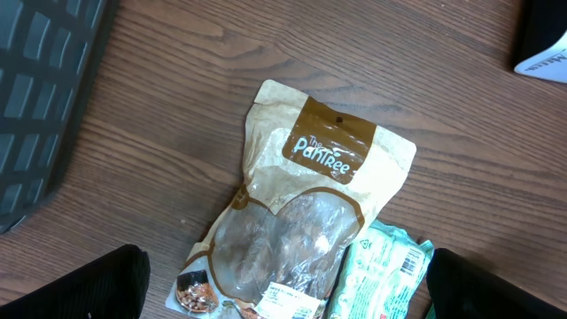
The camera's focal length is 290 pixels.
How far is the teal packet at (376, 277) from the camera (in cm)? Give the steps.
Real span ≈ 7.2 cm
Edges: (343, 265), (414, 292)
Span in pixels = √((414 − 343)² + (292 − 265)²) = 76 px
Depth = focal length × real span / span in pixels = 290 × 7.2 / 76 = 27.5 cm
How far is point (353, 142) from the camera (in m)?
0.253
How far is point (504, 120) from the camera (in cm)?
29.3
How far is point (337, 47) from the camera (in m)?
0.275
